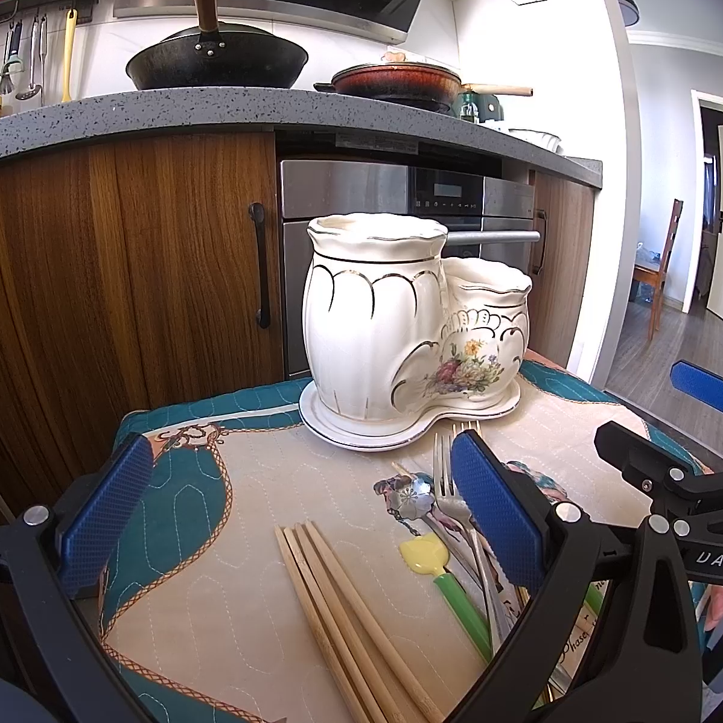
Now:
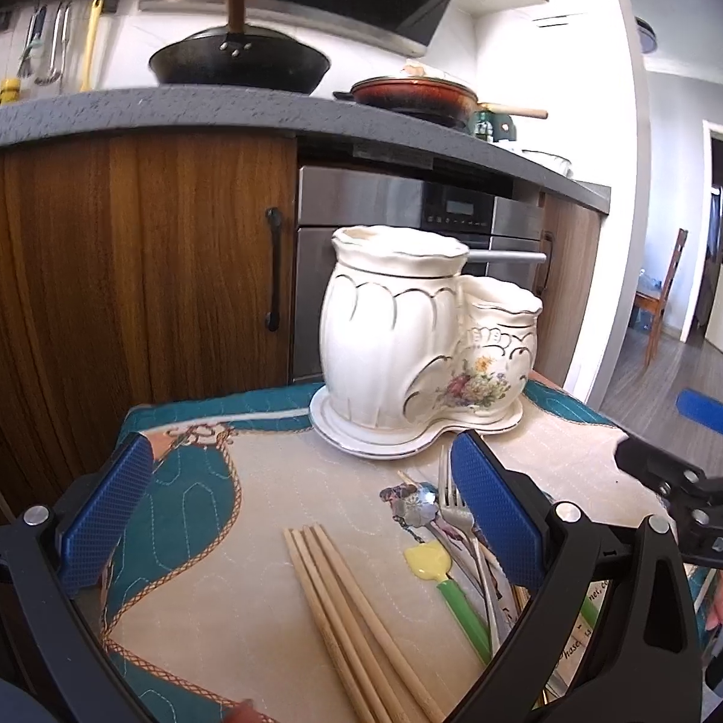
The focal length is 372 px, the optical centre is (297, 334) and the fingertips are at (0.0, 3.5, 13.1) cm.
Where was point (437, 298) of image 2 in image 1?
[417, 282]
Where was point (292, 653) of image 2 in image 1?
[286, 654]
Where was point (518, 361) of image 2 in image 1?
[509, 342]
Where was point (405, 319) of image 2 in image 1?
[384, 306]
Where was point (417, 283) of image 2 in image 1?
[395, 268]
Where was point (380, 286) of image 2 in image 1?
[357, 274]
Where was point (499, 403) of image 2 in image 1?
[494, 387]
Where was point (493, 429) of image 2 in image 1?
[490, 414]
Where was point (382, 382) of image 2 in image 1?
[366, 373]
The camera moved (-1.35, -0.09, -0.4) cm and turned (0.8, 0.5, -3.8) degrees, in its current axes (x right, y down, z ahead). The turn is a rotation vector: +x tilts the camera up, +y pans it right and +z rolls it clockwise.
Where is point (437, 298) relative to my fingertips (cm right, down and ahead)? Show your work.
Same point in image 1: (417, 282)
Lens distortion: too large to triangulate
Estimated depth ≈ 19.9 cm
Right of the camera ≈ 7.9 cm
Down from the camera ≈ -2.0 cm
From the fingertips = (right, down, depth) - fingertips = (7.9, -2.0, 19.9) - (0.0, 3.5, 13.1) = (7.9, -5.5, 6.8) cm
Would closing now pinch that exact spot? no
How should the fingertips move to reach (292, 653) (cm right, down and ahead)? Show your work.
Same point in image 1: (286, 654)
Lens distortion: too large to triangulate
Estimated depth ≈ 12.2 cm
Right of the camera ≈ -0.3 cm
Down from the camera ≈ 14.4 cm
From the fingertips = (right, down, depth) - fingertips = (-0.3, 14.4, 12.2) - (0.0, 3.5, 13.1) = (-0.3, 10.9, -0.9) cm
Would closing now pinch that exact spot? no
